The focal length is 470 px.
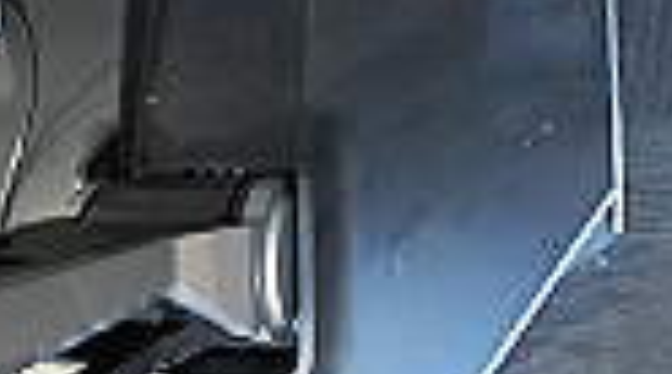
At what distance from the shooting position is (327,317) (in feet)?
1.301

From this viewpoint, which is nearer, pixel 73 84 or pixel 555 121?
pixel 555 121

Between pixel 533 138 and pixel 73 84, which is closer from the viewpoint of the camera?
pixel 533 138

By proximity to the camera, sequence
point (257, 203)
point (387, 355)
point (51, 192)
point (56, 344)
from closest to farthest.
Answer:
point (56, 344) < point (257, 203) < point (387, 355) < point (51, 192)

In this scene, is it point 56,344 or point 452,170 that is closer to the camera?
point 56,344

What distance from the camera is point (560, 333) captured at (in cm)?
67.5

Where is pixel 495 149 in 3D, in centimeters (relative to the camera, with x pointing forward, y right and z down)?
(38.4, 12.3, -2.9)

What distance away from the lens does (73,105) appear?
1.485 feet

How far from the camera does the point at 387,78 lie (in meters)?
0.403

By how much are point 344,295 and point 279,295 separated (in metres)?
0.080

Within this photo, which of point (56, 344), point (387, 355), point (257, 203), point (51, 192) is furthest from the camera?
point (51, 192)

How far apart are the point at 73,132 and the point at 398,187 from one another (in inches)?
12.78

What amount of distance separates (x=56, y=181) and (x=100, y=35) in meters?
0.155

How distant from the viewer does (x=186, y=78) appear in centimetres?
46.6

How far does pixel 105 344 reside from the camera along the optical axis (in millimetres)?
229

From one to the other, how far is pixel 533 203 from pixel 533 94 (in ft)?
0.272

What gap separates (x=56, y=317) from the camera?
0.159 meters

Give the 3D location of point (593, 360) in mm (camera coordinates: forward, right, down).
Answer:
(670, 339, 231)

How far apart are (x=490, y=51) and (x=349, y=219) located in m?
0.173

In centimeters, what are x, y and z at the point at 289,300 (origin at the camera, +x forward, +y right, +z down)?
(35.6, -3.5, 8.6)

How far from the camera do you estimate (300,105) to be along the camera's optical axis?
1.444 feet

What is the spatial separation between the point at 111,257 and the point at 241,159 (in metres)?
0.258

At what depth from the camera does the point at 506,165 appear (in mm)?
383
